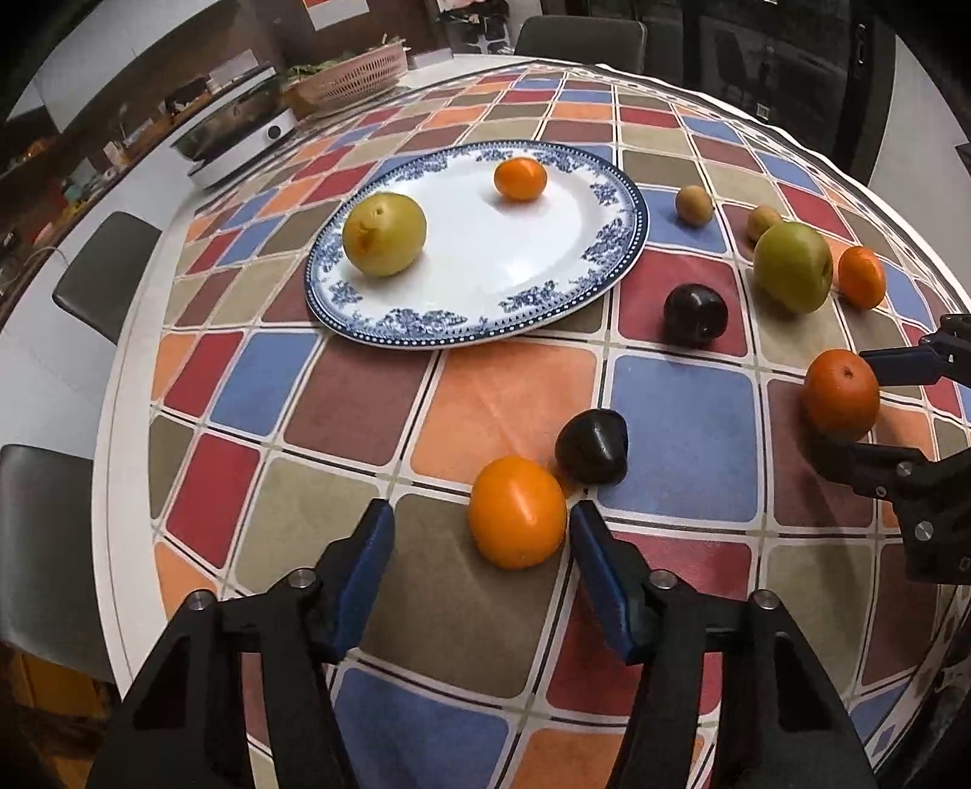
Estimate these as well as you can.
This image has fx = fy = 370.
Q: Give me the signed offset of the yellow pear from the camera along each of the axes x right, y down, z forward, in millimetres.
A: (-49, -90, 169)
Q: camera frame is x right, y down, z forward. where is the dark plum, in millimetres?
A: (36, 11, 117)
